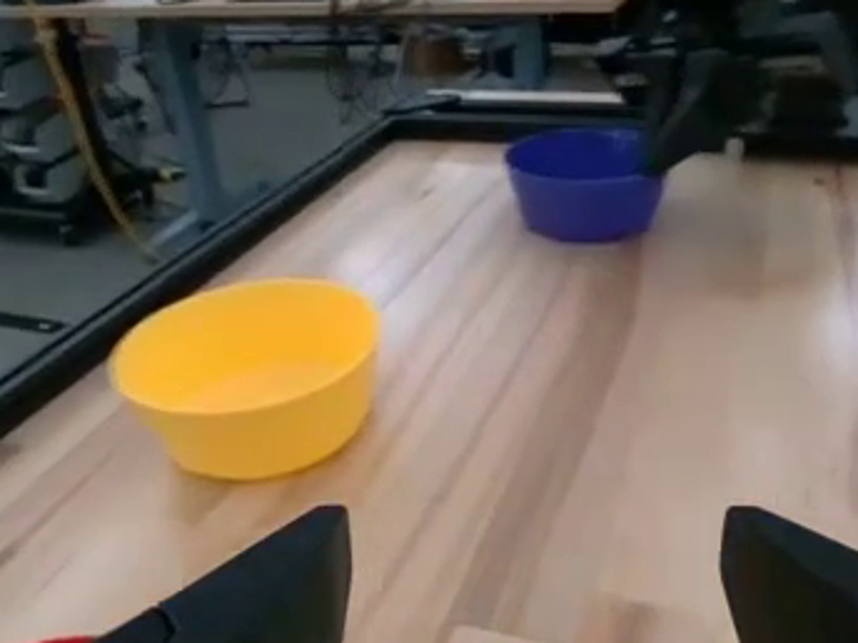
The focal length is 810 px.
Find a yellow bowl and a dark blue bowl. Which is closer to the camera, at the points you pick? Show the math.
Yellow bowl: at (243, 367), depth: about 42.3 cm
Dark blue bowl: at (587, 193), depth: about 53.2 cm
Compare the depths: 42.3 < 53.2
Closer to the camera: yellow bowl
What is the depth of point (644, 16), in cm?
53.4
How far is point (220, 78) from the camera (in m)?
4.27
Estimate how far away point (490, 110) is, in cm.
82.8
